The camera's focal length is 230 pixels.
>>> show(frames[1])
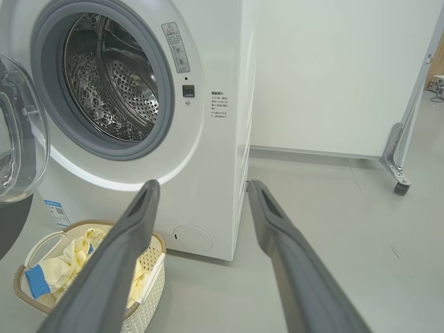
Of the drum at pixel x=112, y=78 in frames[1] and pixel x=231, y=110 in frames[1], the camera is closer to pixel x=231, y=110 in frames[1].
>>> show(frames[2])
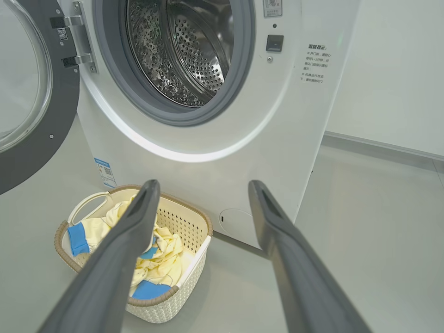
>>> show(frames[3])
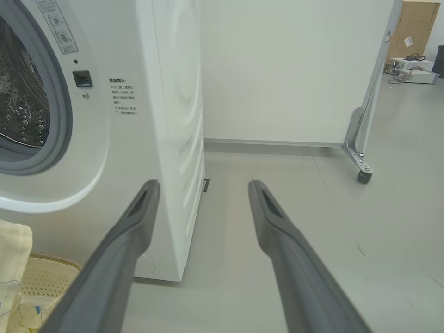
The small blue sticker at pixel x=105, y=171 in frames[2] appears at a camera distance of 25.4 inches.
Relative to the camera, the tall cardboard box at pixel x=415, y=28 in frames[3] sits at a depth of 94.0 inches.
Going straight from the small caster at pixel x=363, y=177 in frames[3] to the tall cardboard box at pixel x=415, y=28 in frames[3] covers 96.2 inches.
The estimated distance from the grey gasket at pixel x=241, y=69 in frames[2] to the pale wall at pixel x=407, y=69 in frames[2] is 27.8 inches.
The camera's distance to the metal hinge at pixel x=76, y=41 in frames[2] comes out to 17.4 inches.
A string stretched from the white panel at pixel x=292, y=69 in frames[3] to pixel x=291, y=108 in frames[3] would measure 5.3 inches.
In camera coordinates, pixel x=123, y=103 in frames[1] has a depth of 32.5 inches.
